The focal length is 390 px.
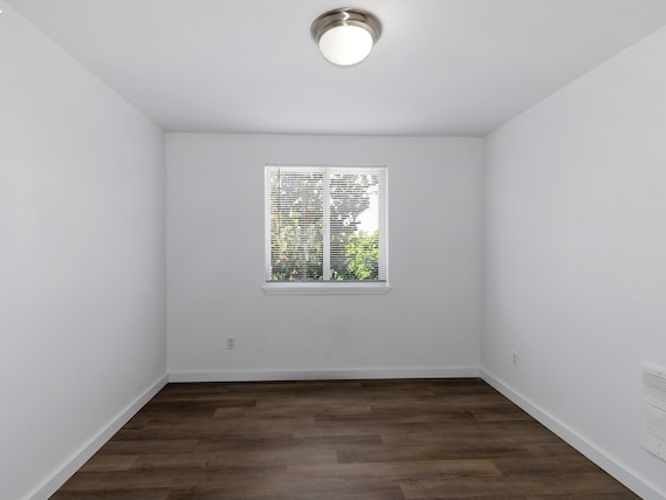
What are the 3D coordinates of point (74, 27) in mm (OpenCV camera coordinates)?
(-1294, -1111, 1916)

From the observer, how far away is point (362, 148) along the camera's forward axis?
388cm

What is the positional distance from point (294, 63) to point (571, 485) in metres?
2.87

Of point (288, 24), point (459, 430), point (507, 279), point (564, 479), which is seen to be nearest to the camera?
point (288, 24)

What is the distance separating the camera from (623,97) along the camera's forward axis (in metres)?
2.25

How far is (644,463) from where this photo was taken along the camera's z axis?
83.1 inches

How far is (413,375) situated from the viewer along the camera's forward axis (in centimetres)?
393

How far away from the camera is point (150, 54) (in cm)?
219

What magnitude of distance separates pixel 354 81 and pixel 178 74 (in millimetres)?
1127

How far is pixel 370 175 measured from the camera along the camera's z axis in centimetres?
400

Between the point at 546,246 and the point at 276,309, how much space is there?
2398 mm

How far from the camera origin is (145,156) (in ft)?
10.7

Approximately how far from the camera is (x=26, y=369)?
184cm

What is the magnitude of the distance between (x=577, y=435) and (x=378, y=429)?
129 cm

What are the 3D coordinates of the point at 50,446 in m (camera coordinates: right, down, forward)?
(-1.50, 1.05, 2.03)

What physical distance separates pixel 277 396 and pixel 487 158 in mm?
3011

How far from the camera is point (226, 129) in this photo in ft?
11.9

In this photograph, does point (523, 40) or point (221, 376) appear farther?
point (221, 376)

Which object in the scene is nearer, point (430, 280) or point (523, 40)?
point (523, 40)

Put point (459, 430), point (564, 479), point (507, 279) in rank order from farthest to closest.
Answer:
point (507, 279), point (459, 430), point (564, 479)

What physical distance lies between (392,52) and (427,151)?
184 cm

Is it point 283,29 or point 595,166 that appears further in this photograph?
point 595,166

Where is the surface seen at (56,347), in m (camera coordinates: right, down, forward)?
(-1.50, 0.53, 2.07)
